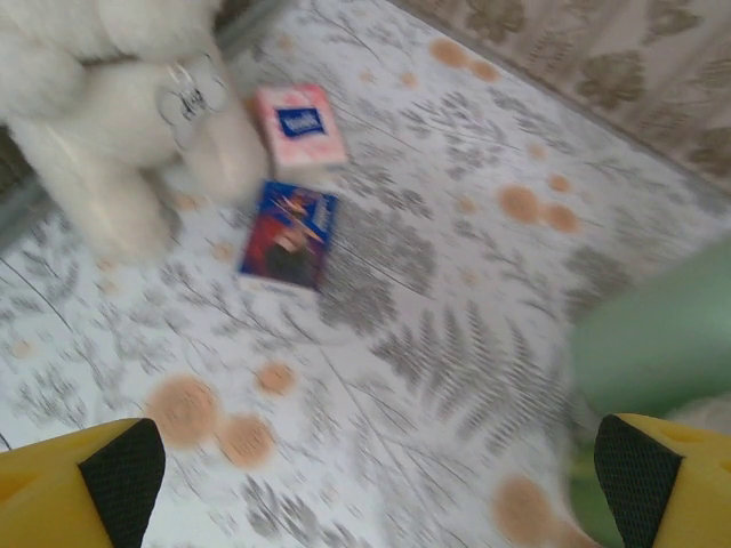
Query: What's the spatial distance between the small pink packet at (299, 125) and the flat dark blue packet at (291, 234)? No need to be exact.
Result: The estimated distance from the flat dark blue packet at (291, 234) to the small pink packet at (299, 125) is 4 inches.
Query: Distance of the flat dark blue packet at (291, 234) from the lens? No need to be exact.
Result: From where the picture was taken, the flat dark blue packet at (291, 234) is about 11 inches away.
Query: What's the straight distance from point (17, 443) over to point (476, 18)? No need to be exact.
Result: From point (17, 443) to point (476, 18) it is 21 inches.
Query: In the actual world, point (364, 271) is how far from point (536, 34)? No need to be exact.
Result: Point (364, 271) and point (536, 34) are 13 inches apart.
Query: which one closer to camera, point (476, 18) or point (455, 332)?
Result: In the depth comparison of point (476, 18) and point (455, 332), the closer one is point (455, 332).
Query: Give me the range from the camera to the small pink packet at (299, 125). No need to be exact.
Result: The camera depth at the small pink packet at (299, 125) is 13 inches.
Query: Based on this photo, what's the distance between point (539, 354) and point (257, 98)? No need to be exact.
Result: The distance separating point (539, 354) and point (257, 98) is roughly 11 inches.
Query: Which object lies further away from the lens, point (257, 98) or point (17, 443)?
Result: Of the two, point (257, 98) and point (17, 443), the farther is point (257, 98).
